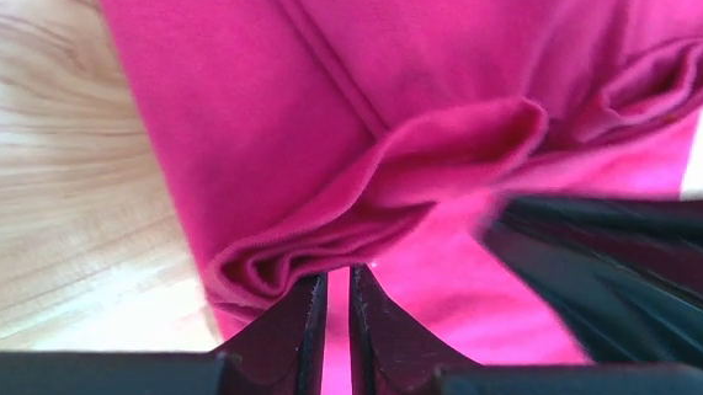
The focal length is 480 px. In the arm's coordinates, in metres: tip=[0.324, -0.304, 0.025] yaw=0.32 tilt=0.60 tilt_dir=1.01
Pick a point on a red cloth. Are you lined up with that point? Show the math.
Red cloth: pixel (350, 73)
Spot straight below the gripper: (325, 259)
Error right in the image ≈ 0.005 m
Error up in the image ≈ 0.059 m
Image right, in the arm's axes = (cos(yaw), sin(yaw)) = (cos(0.32), sin(0.32)) = (0.949, 0.315)
Image up, in the arm's axes = (-sin(yaw), cos(yaw)) = (-0.315, 0.949)
Move = error right × image right + error up × image up = 0.005 × (0.949, 0.315) + 0.059 × (-0.315, 0.949) = (-0.014, 0.058) m
Target = tip + move = (0.324, -0.304) + (-0.014, 0.058) = (0.310, -0.246) m
Distance to move = √((-0.014)² + 0.058²) = 0.060 m
Lined up (within 0.02 m)? 0.060 ≥ 0.02, so no
